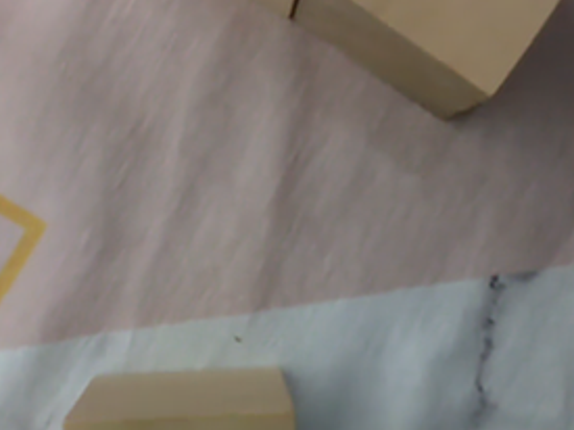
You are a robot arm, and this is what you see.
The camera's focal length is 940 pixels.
[request] If you measured straight from pixel <537, 368> to pixel <268, 362> with a ruler, what would you get?
[A] 9 cm [B] 35 cm [C] 22 cm [D] 14 cm
[reply] A
[request] Checking: how far is pixel <268, 362> from my camera right now?
[A] 47 cm [B] 30 cm
[reply] B
[request] what is distance between pixel <184, 186> and pixel <547, 389>
[A] 13 cm [B] 1 cm [C] 6 cm [D] 3 cm
[reply] A
[request] If you stretched a string from pixel <109, 49> straight to pixel <453, 276>, how long would it be?
[A] 21 cm [B] 13 cm
[reply] B
[request] Need depth of pixel <184, 186> from the camera.
[A] 30 cm [B] 51 cm
[reply] A
[request] Estimate the distance between the camera and pixel <460, 314>.
[A] 31 cm [B] 5 cm [C] 17 cm [D] 10 cm
[reply] A
[request] In this picture, how far from the camera is pixel <537, 368>?
[A] 100 cm [B] 55 cm [C] 17 cm [D] 31 cm
[reply] D
[request] what depth is pixel <453, 276> at
[A] 31 cm [B] 17 cm
[reply] A
